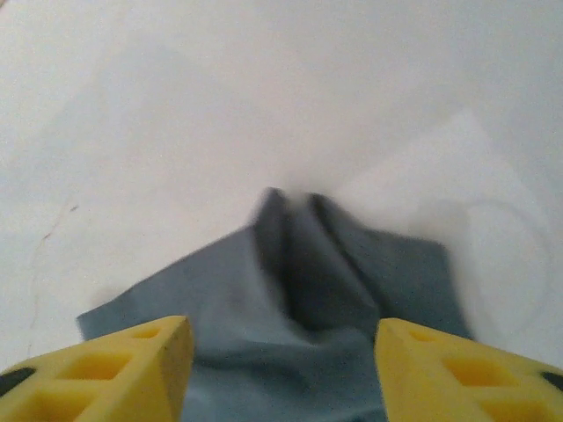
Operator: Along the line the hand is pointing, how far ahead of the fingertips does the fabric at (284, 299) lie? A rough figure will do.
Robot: 0.08 m
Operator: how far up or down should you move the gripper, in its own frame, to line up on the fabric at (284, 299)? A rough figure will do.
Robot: 0.06 m down
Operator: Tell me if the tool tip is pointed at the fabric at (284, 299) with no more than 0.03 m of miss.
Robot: no
